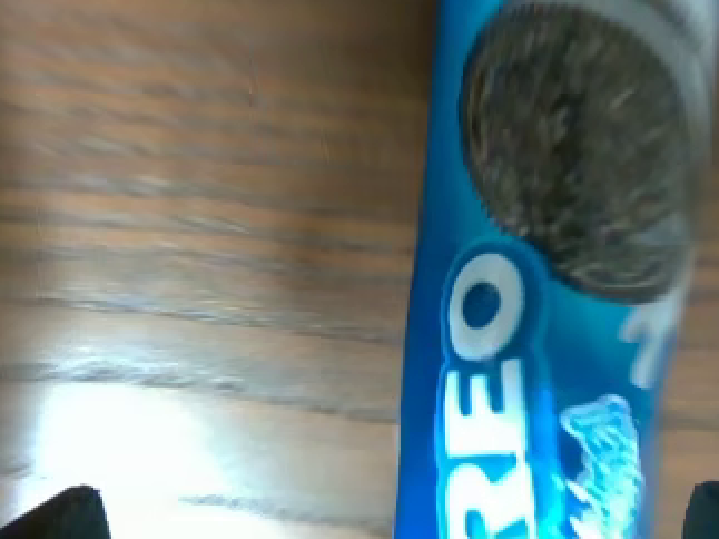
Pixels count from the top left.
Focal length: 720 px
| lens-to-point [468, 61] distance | 9 cm |
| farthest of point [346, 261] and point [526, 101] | point [346, 261] |
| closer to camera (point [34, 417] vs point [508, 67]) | point [508, 67] |
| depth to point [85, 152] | 14 cm |
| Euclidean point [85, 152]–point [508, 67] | 8 cm |
